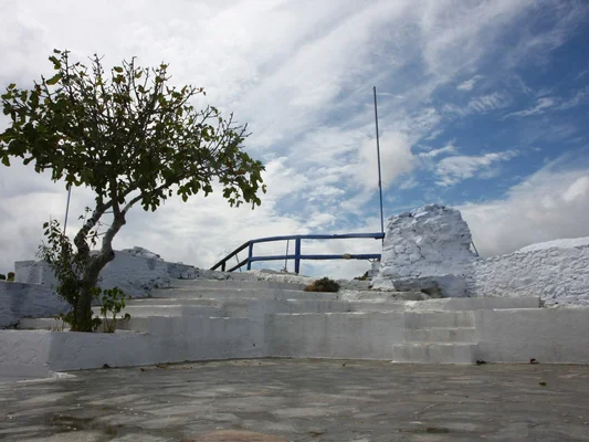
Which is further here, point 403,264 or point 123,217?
point 403,264

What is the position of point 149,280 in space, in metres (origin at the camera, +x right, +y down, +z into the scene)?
(-2.95, 1.21, 10.82)

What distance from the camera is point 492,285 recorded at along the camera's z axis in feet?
30.5

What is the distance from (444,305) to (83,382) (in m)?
5.56

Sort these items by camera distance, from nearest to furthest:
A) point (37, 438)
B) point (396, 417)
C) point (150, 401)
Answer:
point (37, 438) → point (396, 417) → point (150, 401)

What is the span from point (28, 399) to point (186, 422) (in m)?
1.55

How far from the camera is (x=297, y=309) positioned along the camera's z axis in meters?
9.16

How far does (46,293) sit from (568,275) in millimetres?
8561

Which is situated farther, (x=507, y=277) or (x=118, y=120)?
(x=507, y=277)

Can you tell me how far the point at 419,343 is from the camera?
7.12 m

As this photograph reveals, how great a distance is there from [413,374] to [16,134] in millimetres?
5127

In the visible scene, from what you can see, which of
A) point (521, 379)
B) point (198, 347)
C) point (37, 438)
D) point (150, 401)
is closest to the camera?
point (37, 438)

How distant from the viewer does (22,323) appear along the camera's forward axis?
8.51 metres

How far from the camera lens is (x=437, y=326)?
7438 mm

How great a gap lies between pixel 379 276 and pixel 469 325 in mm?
3752

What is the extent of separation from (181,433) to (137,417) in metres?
0.54

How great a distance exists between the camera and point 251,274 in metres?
12.8

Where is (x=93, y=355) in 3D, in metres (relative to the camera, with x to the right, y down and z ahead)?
(-2.36, 1.57, 6.22)

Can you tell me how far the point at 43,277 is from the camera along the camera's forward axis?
9180mm

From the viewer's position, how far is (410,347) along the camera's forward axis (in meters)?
6.91

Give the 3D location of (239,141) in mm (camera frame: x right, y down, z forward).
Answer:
(-766, -1095, 7354)

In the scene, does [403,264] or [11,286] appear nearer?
[11,286]

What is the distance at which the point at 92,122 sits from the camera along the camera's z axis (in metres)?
6.61
